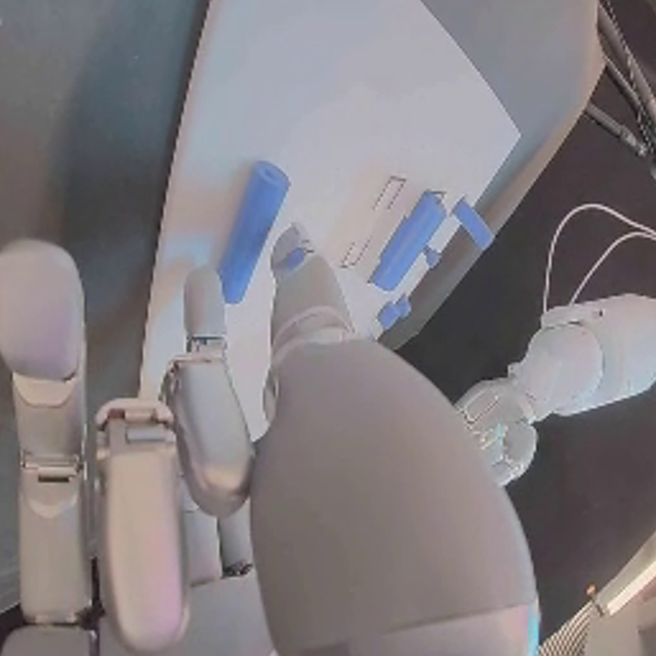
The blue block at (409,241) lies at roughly 208 millimetres from the camera.
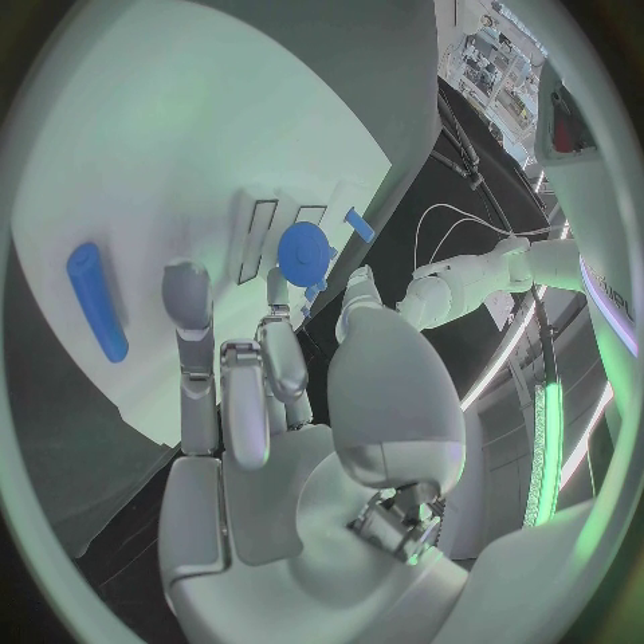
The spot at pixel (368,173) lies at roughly 196 millimetres from the camera.
